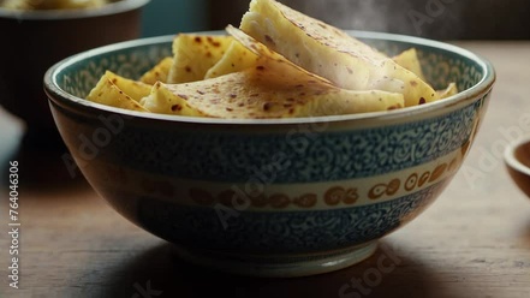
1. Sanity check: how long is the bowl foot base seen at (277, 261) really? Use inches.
3.2 in
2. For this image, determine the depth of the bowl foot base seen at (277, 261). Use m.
0.606 m
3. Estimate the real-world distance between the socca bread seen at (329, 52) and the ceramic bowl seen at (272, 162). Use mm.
63 mm
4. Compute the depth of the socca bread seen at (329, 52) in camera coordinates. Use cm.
61.0 cm
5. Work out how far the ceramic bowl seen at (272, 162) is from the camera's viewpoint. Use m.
0.570 m
